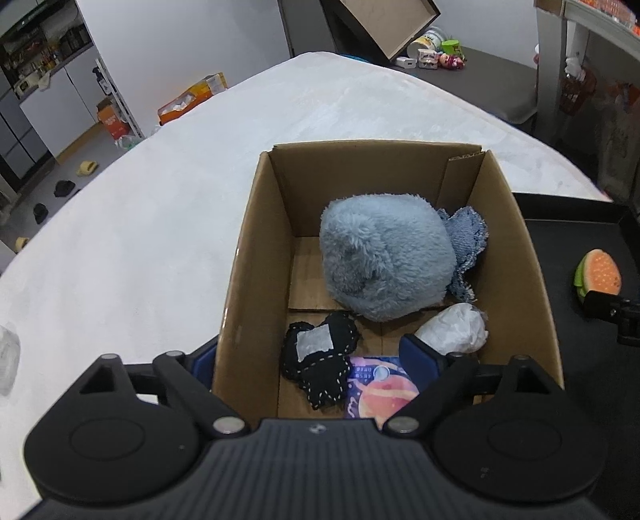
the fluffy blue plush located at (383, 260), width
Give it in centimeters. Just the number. 8.4
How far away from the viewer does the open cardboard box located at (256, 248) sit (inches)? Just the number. 6.3
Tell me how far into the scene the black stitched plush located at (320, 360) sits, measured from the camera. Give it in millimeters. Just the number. 173
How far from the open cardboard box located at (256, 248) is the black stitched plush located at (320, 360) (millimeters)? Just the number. 76
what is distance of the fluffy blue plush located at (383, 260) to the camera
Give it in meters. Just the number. 0.156
